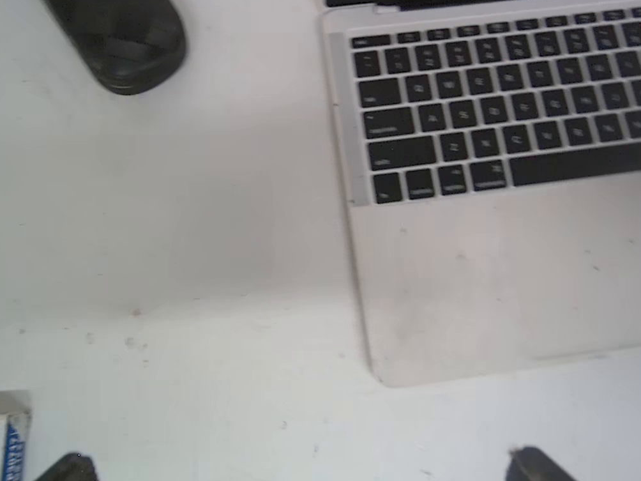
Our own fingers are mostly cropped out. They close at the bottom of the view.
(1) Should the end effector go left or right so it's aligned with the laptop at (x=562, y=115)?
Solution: right
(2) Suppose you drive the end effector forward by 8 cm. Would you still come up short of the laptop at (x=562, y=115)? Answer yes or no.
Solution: Yes
